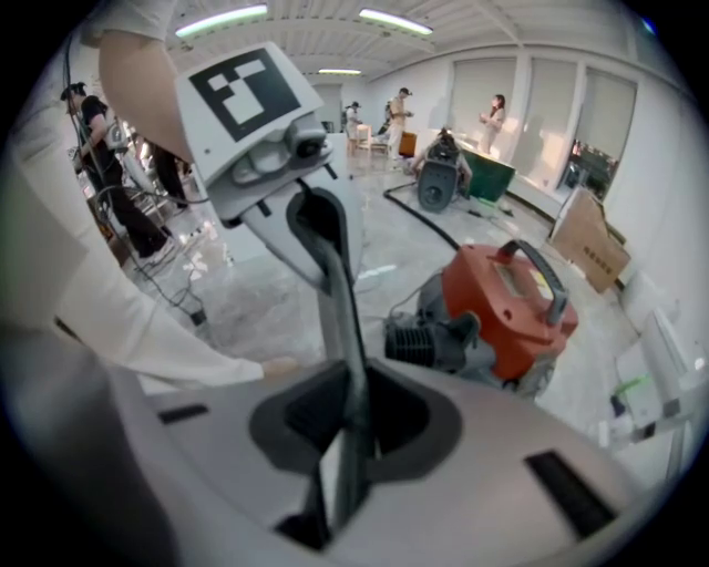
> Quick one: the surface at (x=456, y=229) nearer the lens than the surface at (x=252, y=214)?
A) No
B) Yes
A
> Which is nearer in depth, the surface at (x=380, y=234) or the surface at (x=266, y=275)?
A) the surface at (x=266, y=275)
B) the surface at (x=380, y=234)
A
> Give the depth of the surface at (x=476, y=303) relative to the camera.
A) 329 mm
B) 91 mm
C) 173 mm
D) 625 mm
C
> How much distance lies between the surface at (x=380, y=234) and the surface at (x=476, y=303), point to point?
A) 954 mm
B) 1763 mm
A
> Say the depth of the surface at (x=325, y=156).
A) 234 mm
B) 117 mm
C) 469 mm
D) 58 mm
B
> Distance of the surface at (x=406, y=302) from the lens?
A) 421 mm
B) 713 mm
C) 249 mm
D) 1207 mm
B
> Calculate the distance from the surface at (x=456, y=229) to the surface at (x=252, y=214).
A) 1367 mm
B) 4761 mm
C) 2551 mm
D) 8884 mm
A
